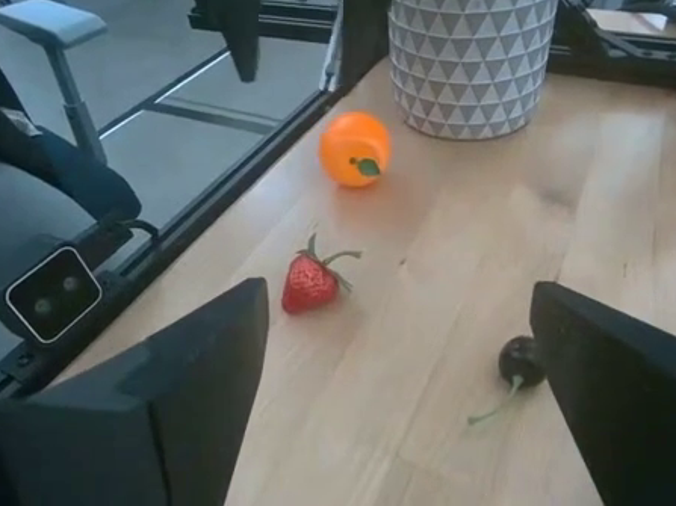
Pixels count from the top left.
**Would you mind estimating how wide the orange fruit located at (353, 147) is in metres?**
0.051

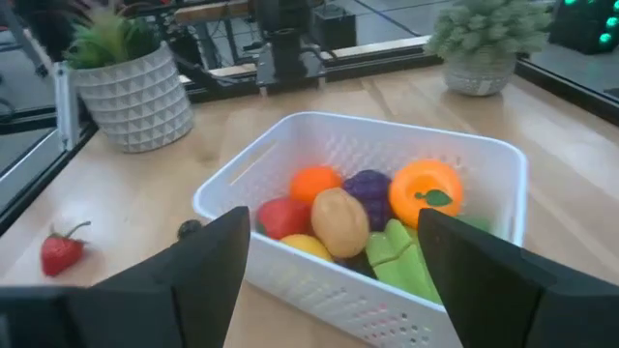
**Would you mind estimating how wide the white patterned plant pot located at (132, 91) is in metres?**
0.128

